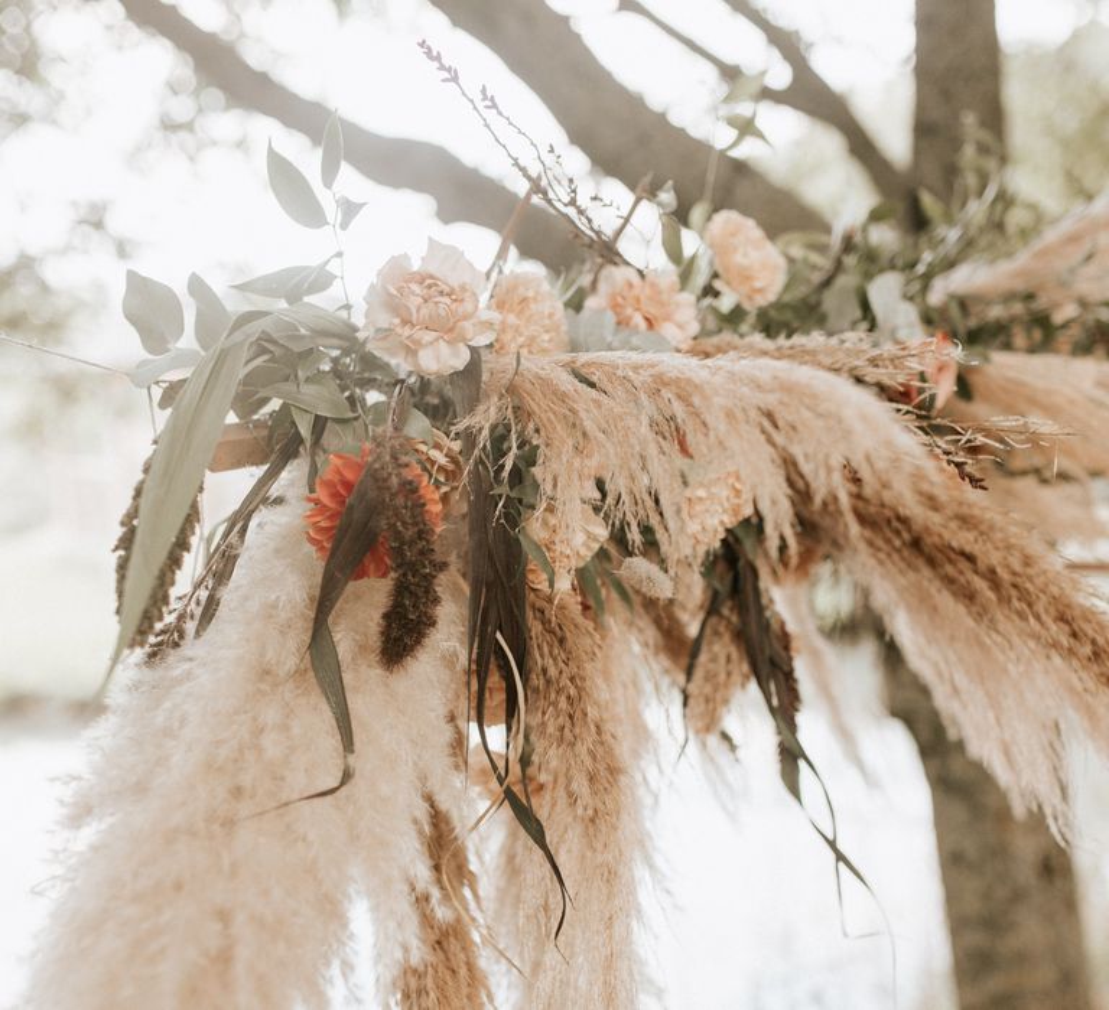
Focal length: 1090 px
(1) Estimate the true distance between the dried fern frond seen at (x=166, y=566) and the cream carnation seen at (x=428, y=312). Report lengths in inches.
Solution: Somewhere around 8.6in.
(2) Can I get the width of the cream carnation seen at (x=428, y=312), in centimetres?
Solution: 8.1cm wide.
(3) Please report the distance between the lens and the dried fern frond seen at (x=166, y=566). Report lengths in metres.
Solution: Looks like 0.650m.
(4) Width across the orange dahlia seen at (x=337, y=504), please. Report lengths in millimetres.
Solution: Something like 81mm.
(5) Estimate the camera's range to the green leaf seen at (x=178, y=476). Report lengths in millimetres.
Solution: About 592mm from the camera.
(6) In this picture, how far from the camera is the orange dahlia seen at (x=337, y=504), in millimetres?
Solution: 639mm or so.
